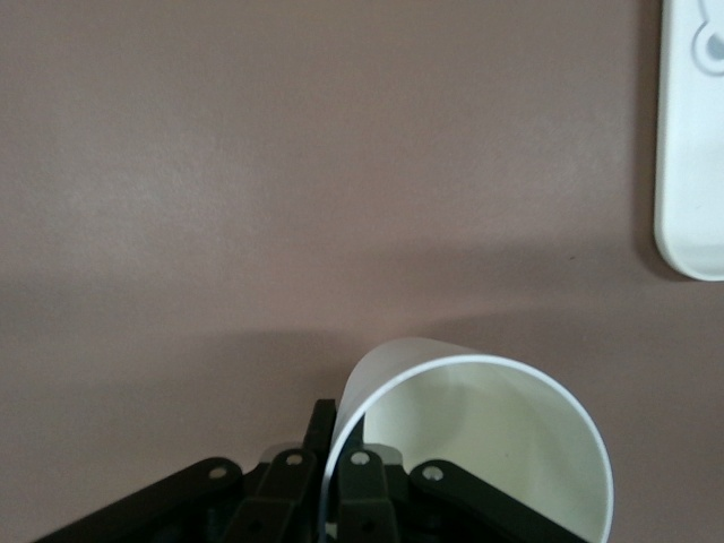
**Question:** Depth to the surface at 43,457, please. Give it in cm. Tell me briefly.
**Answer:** It's about 24.8 centimetres away.

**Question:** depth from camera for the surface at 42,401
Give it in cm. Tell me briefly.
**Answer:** About 24.5 centimetres from the camera.

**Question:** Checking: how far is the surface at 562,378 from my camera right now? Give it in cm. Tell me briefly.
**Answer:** Roughly 26.4 centimetres.

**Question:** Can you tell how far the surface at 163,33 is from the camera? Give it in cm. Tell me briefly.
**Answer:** Somewhere near 23.1 centimetres.

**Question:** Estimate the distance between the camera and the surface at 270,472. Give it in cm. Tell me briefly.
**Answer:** It's 11.5 centimetres away.

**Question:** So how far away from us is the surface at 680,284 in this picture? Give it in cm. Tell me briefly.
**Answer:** 26.3 centimetres or so.

